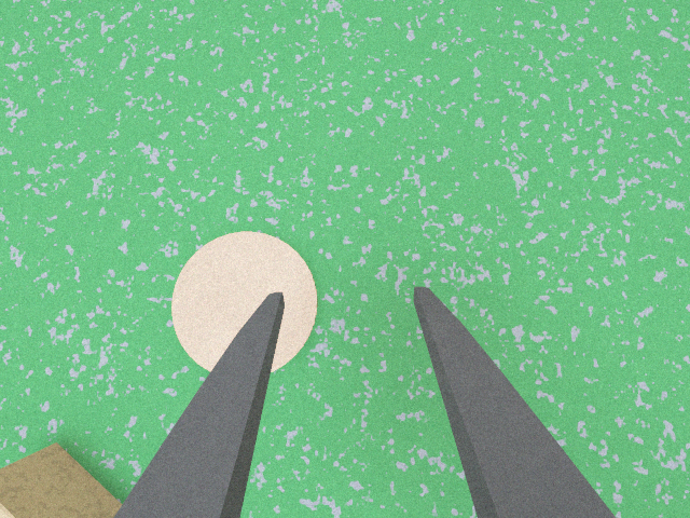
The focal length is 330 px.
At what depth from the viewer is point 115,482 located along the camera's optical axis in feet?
0.658

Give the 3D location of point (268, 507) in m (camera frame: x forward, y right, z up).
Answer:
(0.197, -0.045, -0.147)

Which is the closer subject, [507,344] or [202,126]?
[507,344]

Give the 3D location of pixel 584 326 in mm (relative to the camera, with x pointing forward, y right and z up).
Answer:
(209, 150, -42)

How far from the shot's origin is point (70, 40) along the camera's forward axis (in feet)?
0.792

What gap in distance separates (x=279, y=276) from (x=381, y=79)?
0.504ft

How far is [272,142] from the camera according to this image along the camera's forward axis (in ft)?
0.749

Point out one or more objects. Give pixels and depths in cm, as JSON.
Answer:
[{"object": "coaster", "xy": [237, 290], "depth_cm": 21.1}]

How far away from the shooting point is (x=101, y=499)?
193mm

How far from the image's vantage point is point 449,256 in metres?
0.216

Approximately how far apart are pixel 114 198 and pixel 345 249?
0.159 meters

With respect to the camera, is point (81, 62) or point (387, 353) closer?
point (387, 353)

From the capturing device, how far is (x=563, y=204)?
22.0 cm

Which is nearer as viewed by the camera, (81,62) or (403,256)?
(403,256)

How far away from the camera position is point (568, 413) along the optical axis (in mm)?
202

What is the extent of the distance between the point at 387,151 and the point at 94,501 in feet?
0.895

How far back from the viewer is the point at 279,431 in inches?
8.00

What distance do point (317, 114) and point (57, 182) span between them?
18.3 cm
